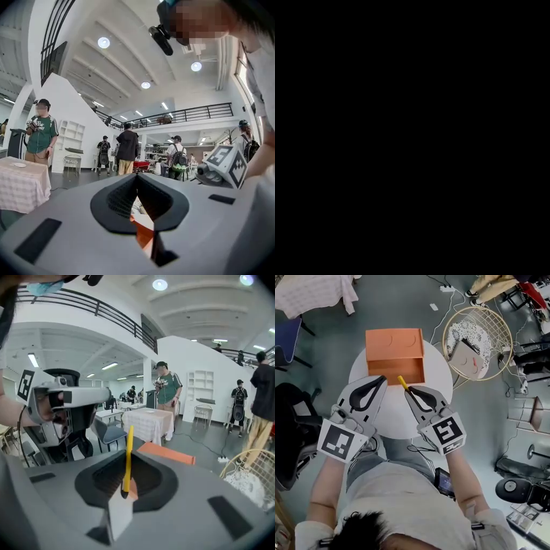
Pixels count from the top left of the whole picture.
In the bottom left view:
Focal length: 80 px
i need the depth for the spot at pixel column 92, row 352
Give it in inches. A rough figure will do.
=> Approx. 90 inches
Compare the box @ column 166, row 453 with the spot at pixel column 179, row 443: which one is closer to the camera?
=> The box @ column 166, row 453
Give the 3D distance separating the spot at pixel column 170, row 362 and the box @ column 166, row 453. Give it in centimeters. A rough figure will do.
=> Approx. 374 centimeters
